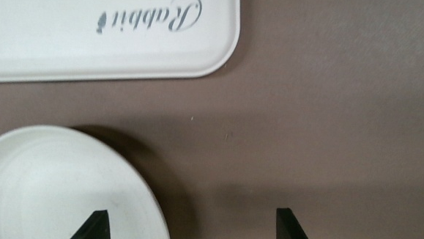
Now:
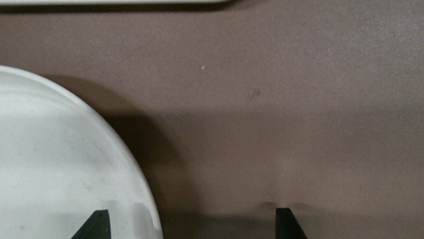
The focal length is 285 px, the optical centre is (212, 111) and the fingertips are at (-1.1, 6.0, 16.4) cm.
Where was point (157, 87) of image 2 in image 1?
[160, 132]
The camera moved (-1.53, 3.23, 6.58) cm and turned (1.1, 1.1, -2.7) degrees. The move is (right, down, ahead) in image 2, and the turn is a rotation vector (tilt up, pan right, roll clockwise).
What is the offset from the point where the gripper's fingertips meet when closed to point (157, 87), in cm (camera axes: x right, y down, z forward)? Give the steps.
Match in image 1: (160, 132)
Lens distortion: small
With the camera's turn undone = (160, 132) rotated by (-1.1, -1.1, 2.7) degrees = (153, 135)
Shift in y = 135 − 87 = 48 px
Pixels from centre = 135 − 111 = 24 px
Depth = (focal length × move down − pixels from centre × move ahead) ÷ shift = (285 × 3.23 − 24 × 6.58) ÷ 48 = (920.55 − 157.92) ÷ 48 = 762.63 ÷ 48 = 15.9 cm
Right of the camera = (x − centre x) × depth ÷ focal length = (157 − 212) × 15.9 ÷ 285 = -3.1 cm
Down from the camera = (y − centre y) × depth ÷ focal length = (87 − 111) × 15.9 ÷ 285 = -1.3 cm
From the fingertips = (right, down, depth) − fingertips = (-3.1, -1.3, 15.9) − (-1.1, 6.0, 16.4) = (-2.0, -7.3, -0.5) cm
Is that point where the fingertips would close? no
